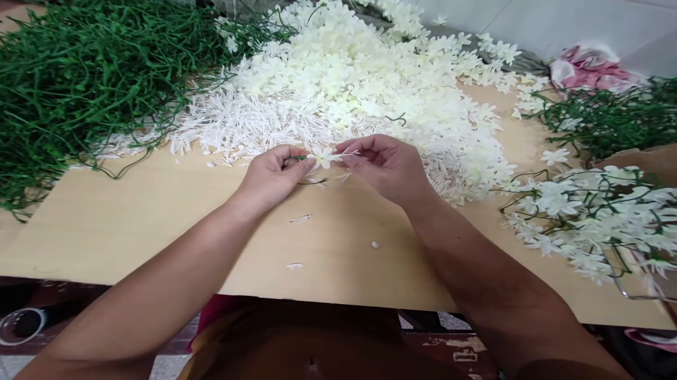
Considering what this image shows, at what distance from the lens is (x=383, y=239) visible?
0.260 metres

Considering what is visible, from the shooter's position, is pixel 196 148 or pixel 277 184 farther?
pixel 196 148

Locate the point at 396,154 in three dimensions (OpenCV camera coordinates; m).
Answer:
(0.054, -0.046, 0.203)

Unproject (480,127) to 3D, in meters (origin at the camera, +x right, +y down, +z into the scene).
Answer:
(0.234, -0.140, 0.368)

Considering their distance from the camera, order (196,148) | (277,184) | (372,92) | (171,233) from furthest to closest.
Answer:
(372,92) > (196,148) > (171,233) > (277,184)

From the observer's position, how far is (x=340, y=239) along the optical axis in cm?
24.9

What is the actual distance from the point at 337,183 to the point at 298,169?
8.3cm

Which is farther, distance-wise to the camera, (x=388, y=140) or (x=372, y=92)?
(x=372, y=92)

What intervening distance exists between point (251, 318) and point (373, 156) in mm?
360

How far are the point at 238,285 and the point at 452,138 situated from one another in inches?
15.62

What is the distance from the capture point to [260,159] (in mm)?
196

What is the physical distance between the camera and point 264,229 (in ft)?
0.769

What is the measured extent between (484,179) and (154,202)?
0.465 m

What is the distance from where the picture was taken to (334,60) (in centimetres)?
29.5

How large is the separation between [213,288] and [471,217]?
13.60 inches

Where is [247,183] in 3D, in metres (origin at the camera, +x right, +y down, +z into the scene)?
(-0.091, -0.008, 0.188)

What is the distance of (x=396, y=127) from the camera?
29.7 centimetres

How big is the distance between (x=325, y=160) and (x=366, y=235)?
0.440 ft

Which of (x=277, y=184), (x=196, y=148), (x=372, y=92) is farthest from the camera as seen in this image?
(x=372, y=92)

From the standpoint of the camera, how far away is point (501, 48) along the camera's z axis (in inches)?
16.51

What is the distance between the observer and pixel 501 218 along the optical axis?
320 millimetres

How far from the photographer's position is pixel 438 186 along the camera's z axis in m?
0.306

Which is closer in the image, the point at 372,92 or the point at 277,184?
the point at 277,184
